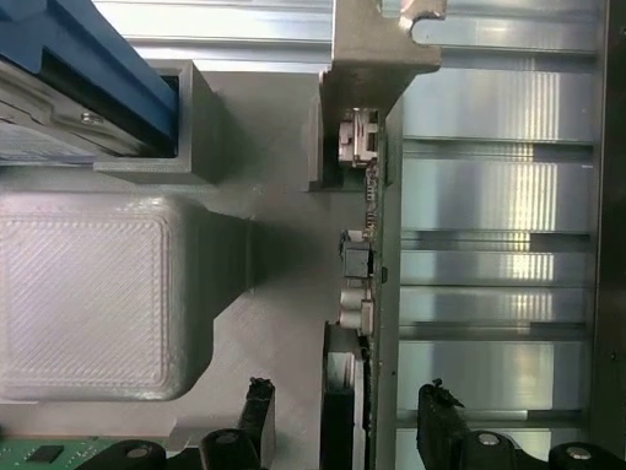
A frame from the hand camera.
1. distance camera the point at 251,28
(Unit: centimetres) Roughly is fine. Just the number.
21
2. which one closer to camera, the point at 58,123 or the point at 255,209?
point at 58,123
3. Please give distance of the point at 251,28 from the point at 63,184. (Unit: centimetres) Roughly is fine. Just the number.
10
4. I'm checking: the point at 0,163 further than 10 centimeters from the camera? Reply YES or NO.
YES
